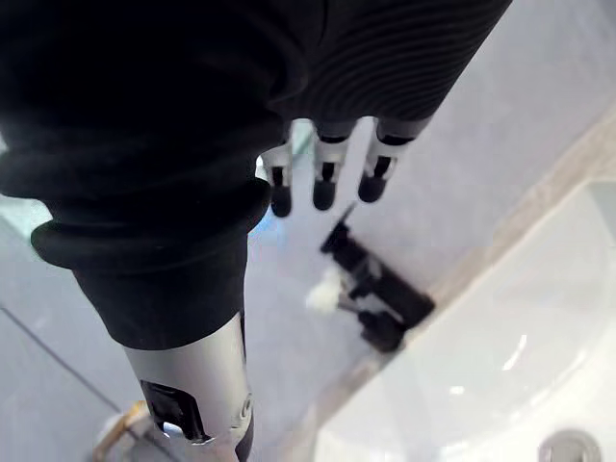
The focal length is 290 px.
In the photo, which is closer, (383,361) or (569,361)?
(569,361)

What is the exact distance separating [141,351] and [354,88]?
87mm

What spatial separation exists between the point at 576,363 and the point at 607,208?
15.4 cm

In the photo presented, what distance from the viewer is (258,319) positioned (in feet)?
1.505

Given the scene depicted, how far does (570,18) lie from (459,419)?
1.635 feet

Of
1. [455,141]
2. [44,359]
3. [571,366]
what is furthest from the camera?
[44,359]

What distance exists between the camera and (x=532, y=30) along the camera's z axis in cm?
35.1

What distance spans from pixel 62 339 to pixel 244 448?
57.4 cm

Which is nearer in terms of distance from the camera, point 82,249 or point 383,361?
point 82,249

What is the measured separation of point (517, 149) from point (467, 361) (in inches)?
10.71

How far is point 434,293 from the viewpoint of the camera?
0.402 m

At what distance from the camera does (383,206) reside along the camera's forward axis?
1.328 ft

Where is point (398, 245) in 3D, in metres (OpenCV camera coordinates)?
(0.141, 0.005, 0.406)

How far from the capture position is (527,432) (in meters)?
0.280

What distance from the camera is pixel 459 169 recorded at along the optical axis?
38.3 cm

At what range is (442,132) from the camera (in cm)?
38.3

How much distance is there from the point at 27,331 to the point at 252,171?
718mm

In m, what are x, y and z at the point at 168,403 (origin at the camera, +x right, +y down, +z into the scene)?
(-0.043, 0.053, 0.095)

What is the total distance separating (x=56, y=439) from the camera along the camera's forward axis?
0.558 m

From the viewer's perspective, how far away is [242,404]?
0.113 m

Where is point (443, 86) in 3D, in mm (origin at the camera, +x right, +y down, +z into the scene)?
(42, -45, 83)

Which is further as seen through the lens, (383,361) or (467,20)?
(383,361)

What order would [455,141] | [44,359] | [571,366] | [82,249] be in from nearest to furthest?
[82,249] → [571,366] → [455,141] → [44,359]
